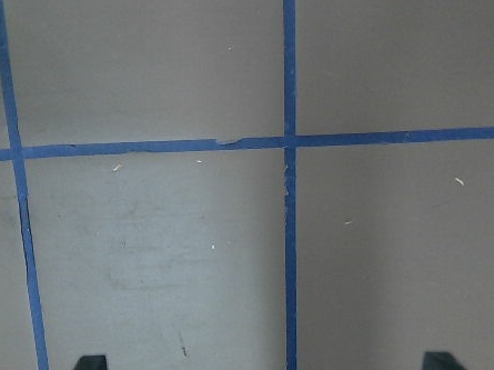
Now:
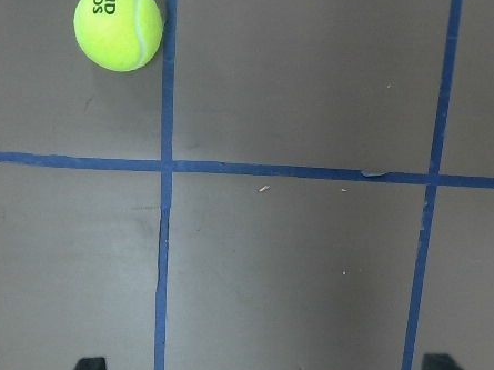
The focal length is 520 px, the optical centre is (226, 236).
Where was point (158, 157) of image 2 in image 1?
[7, 145]
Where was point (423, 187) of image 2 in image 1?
[281, 150]
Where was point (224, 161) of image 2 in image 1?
[74, 143]
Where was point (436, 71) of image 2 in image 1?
[277, 28]
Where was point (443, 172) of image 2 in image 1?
[300, 133]
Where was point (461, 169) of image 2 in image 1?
[318, 128]
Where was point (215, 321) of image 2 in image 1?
[91, 307]
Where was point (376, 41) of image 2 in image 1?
[210, 3]
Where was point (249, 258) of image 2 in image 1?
[114, 240]
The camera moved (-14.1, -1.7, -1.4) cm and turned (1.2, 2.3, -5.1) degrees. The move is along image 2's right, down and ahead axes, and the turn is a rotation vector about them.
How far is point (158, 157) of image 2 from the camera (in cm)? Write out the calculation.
Match in image 1: (7, 145)
Lens distortion: small
With the camera's turn undone = (7, 145) rotated by (-1.2, -2.3, 5.1) degrees = (-8, 134)
Shift in x = -8 - 158 = -166 px
Pixels from centre = -8 - 226 = -234 px
Depth = (focal length × move right - pixels from centre × move ahead) / shift = (520 × (-14.1) - (-234) × (-1.4)) / (-166) = (-7332 - 327.6) / (-166) = -7659.6 / (-166) = 46.1 cm
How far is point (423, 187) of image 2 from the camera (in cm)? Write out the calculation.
Match in image 1: (281, 150)
Lens distortion: small
With the camera's turn undone = (281, 150) rotated by (-1.2, -2.3, 5.1) degrees = (267, 166)
Shift in x = 267 - 423 = -156 px
Pixels from centre = 267 - 226 = 41 px
Depth = (focal length × move right - pixels from centre × move ahead) / shift = (520 × (-14.1) - 41 × (-1.4)) / (-156) = (-7332 - (-57.4)) / (-156) = -7274.6 / (-156) = 46.6 cm
